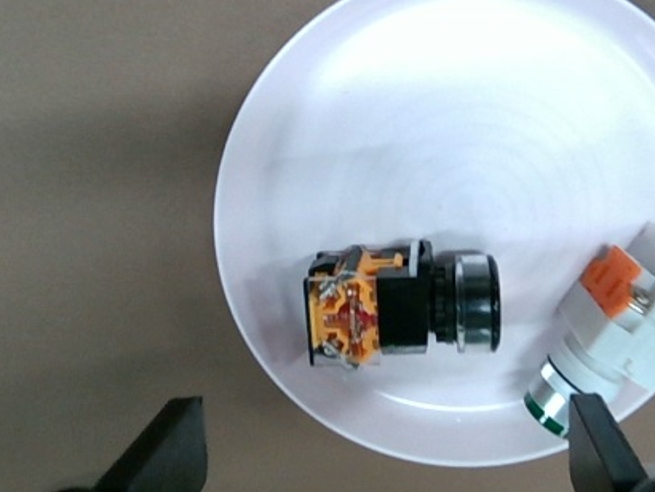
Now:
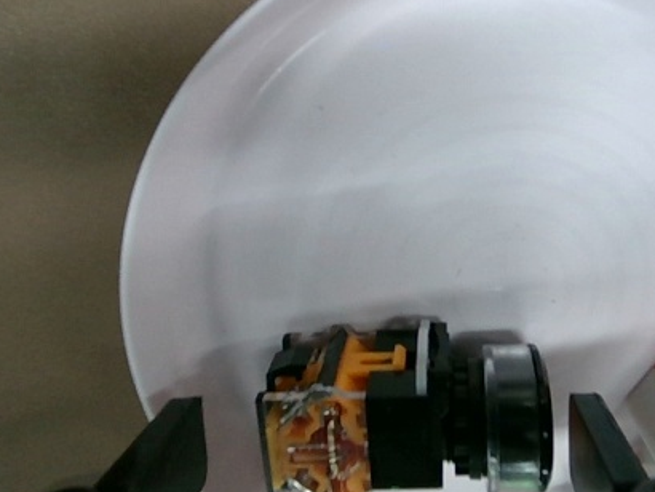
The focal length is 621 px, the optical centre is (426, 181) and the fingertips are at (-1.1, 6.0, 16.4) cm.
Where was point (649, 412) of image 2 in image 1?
[573, 307]
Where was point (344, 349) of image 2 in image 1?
[360, 257]
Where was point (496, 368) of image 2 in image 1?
[463, 269]
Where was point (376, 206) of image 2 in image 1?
[383, 160]
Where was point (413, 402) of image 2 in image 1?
[408, 281]
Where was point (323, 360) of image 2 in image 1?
[346, 263]
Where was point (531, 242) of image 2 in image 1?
[489, 186]
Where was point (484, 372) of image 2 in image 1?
[456, 271]
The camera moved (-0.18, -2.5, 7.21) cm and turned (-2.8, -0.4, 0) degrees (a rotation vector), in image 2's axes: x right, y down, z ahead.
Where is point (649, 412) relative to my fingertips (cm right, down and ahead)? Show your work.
Match in image 1: (573, 307)
Lens distortion: small
With the camera's turn undone = (573, 307) rotated by (2.8, 0.4, 0) degrees = (576, 276)
Parallax in y = 276 - 412 = -136 px
Pixels from centre = 276 - 181 = 95 px
Depth = (focal length × move down - pixels from centre × move ahead) / parallax = (621 × (-2.5) - 95 × 7.21) / (-136) = (-1552.5 - 684.95) / (-136) = -2237.45 / (-136) = 16.5 cm
Right of the camera = (x - centre x) × depth / focal length = (649 - 426) × 16.5 / 621 = 5.9 cm
Down from the camera = (y - centre y) × depth / focal length = (412 - 181) × 16.5 / 621 = 6.1 cm
From the fingertips = (right, down, depth) - fingertips = (5.9, 6.1, 16.5) - (-1.1, 6.0, 16.4) = (7.0, 0.1, 0.1) cm
Between the fingers? no
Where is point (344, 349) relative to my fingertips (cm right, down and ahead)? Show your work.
Match in image 1: (360, 257)
Lens distortion: small
With the camera's turn undone = (360, 257) rotated by (2.8, 0.4, 0) degrees = (365, 226)
Parallax in y = 226 - 349 = -123 px
Pixels from centre = 226 - 181 = 45 px
Depth = (focal length × move down - pixels from centre × move ahead) / parallax = (621 × (-2.5) - 45 × 7.21) / (-123) = (-1552.5 - 324.45) / (-123) = -1876.95 / (-123) = 15.3 cm
Right of the camera = (x - centre x) × depth / focal length = (344 - 426) × 15.3 / 621 = -2.0 cm
Down from the camera = (y - centre y) × depth / focal length = (349 - 181) × 15.3 / 621 = 4.1 cm
From the fingertips = (right, down, depth) - fingertips = (-2.0, 4.1, 15.3) - (-1.1, 6.0, 16.4) = (-0.9, -1.9, -1.1) cm
Between the fingers? no
